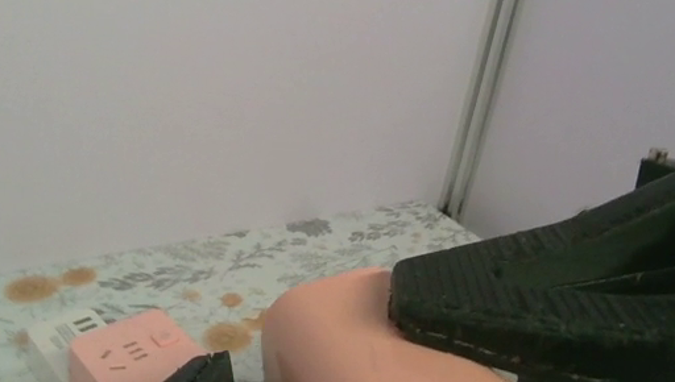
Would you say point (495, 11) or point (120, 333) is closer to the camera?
point (120, 333)

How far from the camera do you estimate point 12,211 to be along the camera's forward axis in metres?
0.508

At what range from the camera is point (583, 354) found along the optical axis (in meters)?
0.071

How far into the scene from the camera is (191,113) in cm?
56.0

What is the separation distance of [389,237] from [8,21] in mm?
450

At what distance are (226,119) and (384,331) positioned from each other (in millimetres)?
521

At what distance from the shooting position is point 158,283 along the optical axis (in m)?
0.550

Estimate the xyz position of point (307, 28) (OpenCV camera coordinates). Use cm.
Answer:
(-3.0, -16.8, 58.8)

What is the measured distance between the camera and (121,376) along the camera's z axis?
32.0 centimetres

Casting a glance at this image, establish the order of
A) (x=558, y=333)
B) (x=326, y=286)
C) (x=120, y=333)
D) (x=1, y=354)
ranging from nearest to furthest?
(x=558, y=333) < (x=326, y=286) < (x=120, y=333) < (x=1, y=354)

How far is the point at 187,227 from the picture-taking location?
0.618 metres

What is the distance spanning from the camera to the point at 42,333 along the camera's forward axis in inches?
16.72

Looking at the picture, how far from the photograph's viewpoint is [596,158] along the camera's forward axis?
0.648 m

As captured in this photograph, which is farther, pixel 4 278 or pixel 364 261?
pixel 364 261

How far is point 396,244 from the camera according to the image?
2.266 ft

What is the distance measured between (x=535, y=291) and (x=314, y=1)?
0.541m

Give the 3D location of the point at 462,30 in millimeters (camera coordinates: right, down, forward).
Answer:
(158, -203, 713)

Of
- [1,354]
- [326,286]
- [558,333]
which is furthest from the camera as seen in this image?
[1,354]

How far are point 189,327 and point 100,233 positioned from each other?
0.471 ft

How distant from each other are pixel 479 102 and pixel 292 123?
27.8cm

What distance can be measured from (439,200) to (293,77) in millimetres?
333

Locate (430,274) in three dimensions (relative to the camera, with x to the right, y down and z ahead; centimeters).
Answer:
(1.4, 1.3, 8.8)

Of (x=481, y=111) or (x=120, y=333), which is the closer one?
(x=120, y=333)
